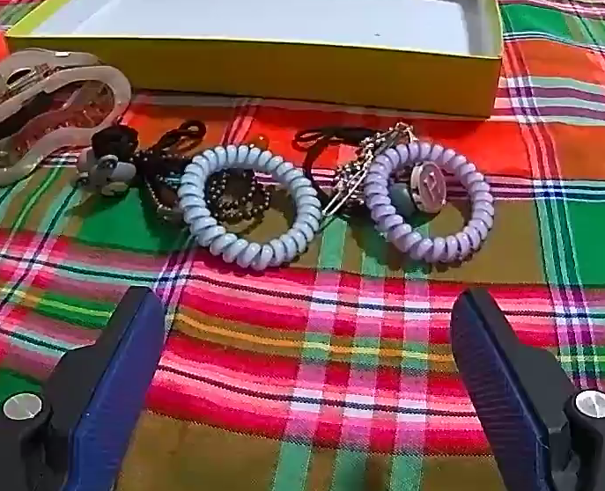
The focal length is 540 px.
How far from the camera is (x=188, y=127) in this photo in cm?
24.2

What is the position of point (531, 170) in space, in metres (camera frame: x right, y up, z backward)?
(0.099, 0.030, -0.217)

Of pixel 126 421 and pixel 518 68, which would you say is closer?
pixel 126 421

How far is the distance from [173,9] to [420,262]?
262 millimetres

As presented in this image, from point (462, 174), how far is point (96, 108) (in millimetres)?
180

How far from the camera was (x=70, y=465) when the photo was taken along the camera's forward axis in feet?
0.230

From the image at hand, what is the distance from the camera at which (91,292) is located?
191 millimetres

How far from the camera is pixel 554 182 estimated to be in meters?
0.213

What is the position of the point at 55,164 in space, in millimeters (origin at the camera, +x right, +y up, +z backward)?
(-120, 36, -242)

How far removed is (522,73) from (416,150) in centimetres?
10.9

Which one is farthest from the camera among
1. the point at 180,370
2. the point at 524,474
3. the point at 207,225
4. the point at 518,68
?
the point at 518,68

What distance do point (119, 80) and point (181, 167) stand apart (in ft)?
0.228

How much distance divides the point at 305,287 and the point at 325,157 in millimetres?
69

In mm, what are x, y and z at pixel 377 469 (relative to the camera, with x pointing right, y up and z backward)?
(21, -64, -144)

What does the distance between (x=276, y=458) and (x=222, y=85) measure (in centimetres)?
18.8

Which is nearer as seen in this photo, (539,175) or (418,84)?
(539,175)

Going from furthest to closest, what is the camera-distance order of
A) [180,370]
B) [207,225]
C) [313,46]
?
[313,46]
[207,225]
[180,370]

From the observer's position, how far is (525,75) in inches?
10.53

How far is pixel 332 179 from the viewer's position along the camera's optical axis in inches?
8.77

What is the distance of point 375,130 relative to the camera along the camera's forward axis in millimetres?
236

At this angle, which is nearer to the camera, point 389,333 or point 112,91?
point 389,333

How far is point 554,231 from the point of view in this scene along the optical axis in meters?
0.197

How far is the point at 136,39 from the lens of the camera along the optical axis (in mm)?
253
